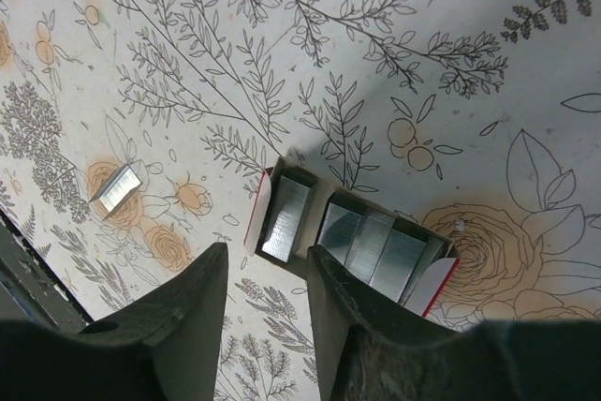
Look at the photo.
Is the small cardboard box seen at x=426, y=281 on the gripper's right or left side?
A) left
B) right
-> B) right
